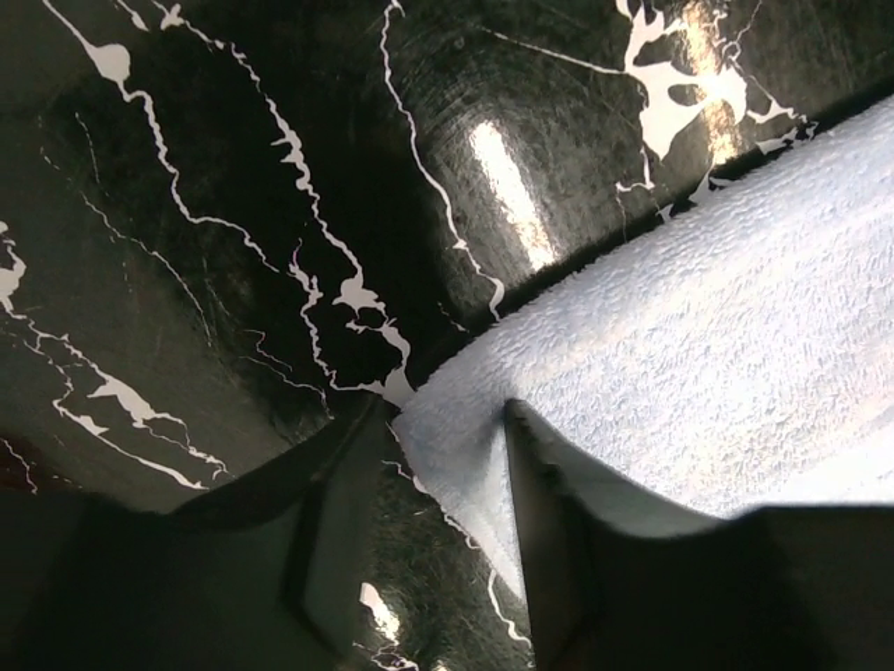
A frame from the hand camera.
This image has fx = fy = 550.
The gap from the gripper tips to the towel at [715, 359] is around 0.081 meters.
